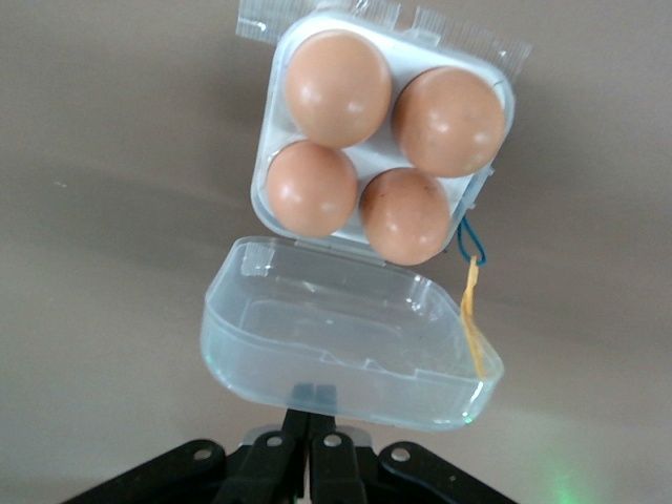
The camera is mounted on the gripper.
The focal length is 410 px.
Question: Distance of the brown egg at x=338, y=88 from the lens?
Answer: 5.9 inches

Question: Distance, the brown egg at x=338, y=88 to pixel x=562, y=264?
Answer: 7.6 inches

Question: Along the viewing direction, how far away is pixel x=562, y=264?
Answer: 10.2 inches

